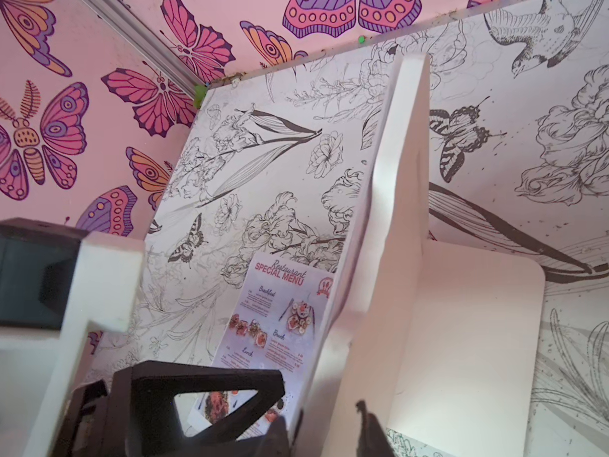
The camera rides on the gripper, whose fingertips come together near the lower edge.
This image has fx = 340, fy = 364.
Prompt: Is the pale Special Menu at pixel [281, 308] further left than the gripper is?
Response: Yes

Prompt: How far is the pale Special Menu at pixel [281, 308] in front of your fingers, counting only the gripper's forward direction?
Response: 26 cm

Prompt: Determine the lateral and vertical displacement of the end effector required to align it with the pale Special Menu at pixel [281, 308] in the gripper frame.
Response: Left by 5 cm, down by 15 cm

